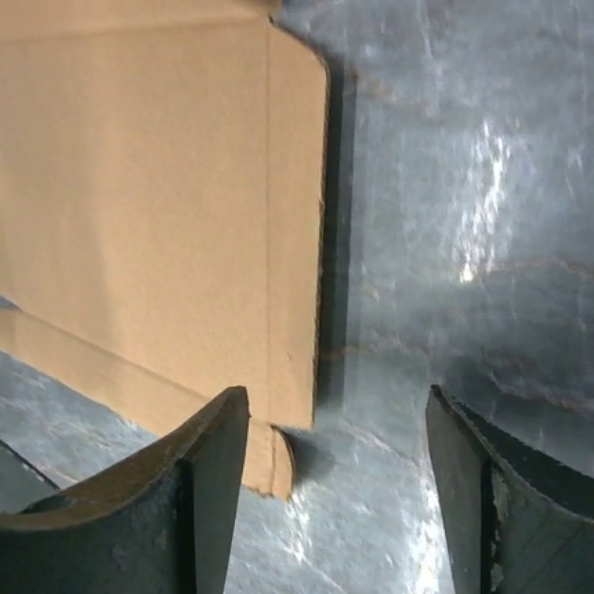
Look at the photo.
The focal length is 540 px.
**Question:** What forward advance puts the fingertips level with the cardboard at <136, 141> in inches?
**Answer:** About 3.9 inches

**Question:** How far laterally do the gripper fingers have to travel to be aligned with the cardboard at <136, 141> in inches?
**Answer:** 2.9 inches left

